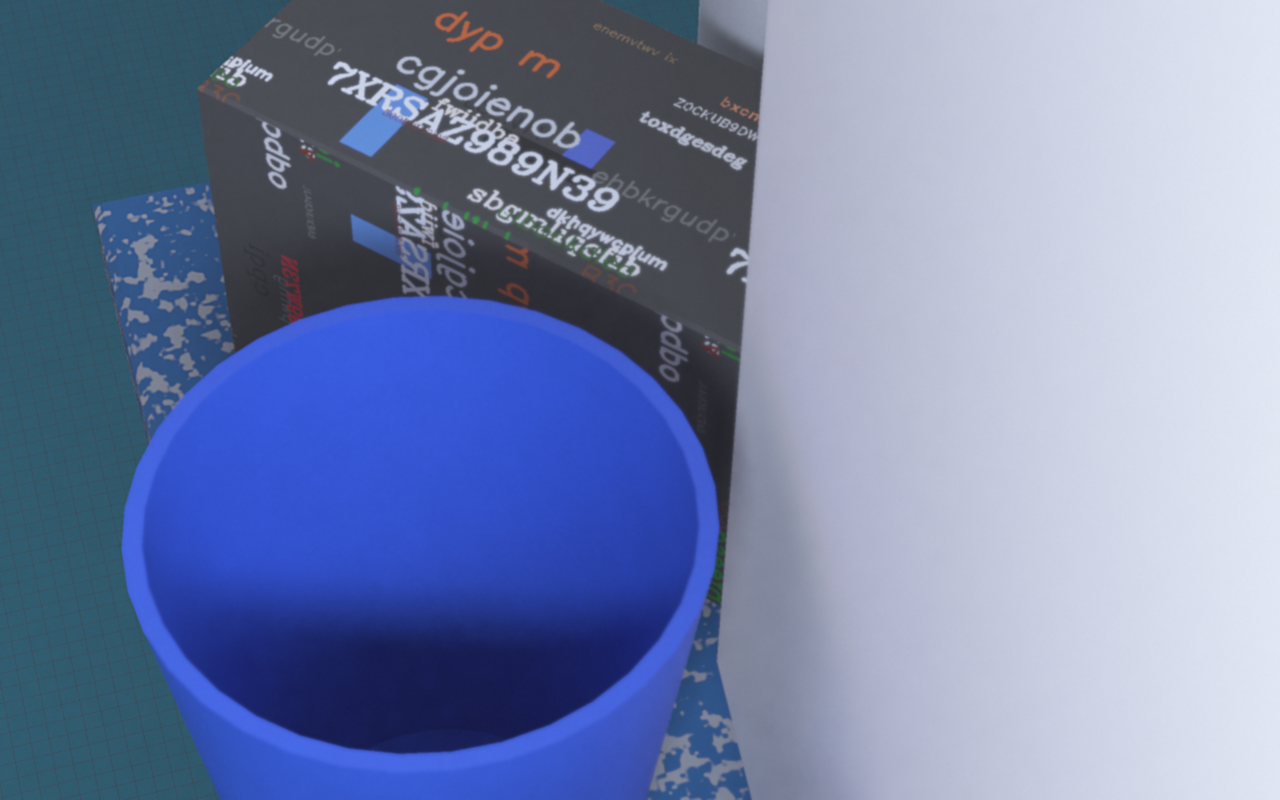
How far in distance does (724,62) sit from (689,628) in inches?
6.16

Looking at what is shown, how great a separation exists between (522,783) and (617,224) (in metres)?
0.13

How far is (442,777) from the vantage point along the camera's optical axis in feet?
1.26

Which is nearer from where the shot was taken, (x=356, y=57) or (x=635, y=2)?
(x=356, y=57)

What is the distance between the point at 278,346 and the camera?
43.3 centimetres

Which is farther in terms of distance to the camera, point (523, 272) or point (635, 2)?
point (635, 2)

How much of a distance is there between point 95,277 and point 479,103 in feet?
3.58

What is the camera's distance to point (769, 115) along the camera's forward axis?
404 mm

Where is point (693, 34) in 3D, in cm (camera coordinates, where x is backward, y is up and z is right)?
(-170.9, 23.3, 3.4)

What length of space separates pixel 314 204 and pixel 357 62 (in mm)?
29

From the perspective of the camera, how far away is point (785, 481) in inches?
16.92

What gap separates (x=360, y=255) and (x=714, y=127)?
2.88 inches

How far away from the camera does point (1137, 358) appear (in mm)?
249

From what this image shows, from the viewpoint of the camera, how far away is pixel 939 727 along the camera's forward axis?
347 mm

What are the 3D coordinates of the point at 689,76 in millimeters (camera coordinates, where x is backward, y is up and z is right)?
(-517, 62, 10)

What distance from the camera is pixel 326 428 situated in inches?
17.71

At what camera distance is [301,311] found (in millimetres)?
547

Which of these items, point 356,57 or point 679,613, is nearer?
point 679,613

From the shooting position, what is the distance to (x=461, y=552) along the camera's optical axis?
0.48m

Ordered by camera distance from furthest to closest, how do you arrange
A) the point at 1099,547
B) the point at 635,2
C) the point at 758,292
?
the point at 635,2 > the point at 758,292 > the point at 1099,547

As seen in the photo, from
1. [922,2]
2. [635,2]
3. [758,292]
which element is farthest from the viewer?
[635,2]

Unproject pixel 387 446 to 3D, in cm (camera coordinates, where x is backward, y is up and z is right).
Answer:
(-45.7, -0.8, -4.3)

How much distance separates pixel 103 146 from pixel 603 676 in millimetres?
1219
